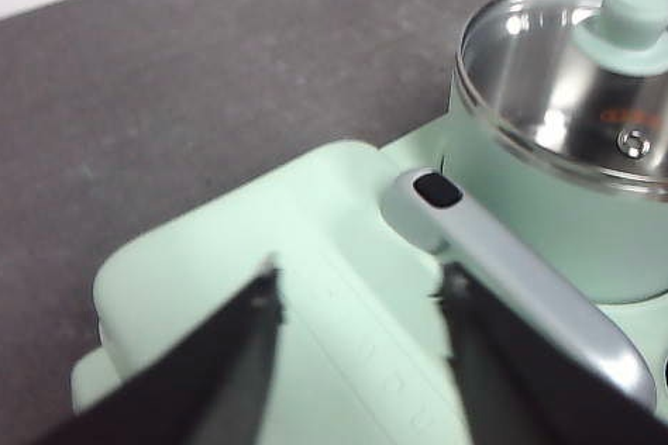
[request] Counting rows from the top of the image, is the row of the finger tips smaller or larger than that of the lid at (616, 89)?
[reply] Larger
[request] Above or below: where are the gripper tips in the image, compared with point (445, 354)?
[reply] Above
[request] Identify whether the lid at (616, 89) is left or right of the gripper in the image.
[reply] Right
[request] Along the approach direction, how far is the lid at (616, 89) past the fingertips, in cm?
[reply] About 19.7 cm
